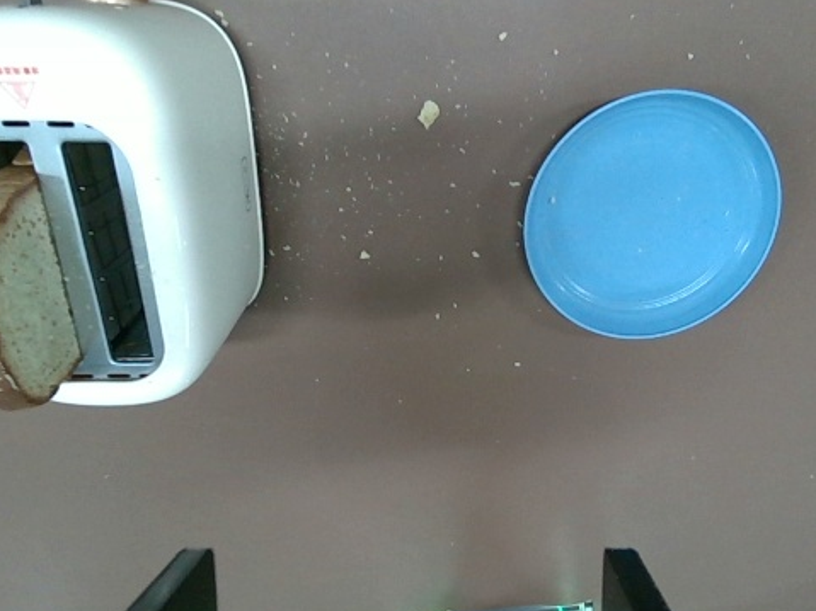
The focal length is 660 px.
Q1. Range to the plate at <655, 203> in mm? Leave out the unit.
A1. 515

Q2. If you measured straight from the plate at <655, 203> to the toaster at <120, 89> with a ruler, what would you get in mm? Leave out the unit.
A2. 376

Q3. What's the minimum gripper opening that fits around the plate at <655, 203> in mm? Leave out the unit.
A3. 198

Q4. Estimate how far from the lens the toaster at <120, 89> is. In mm, please. Leave out the unit.
A4. 321

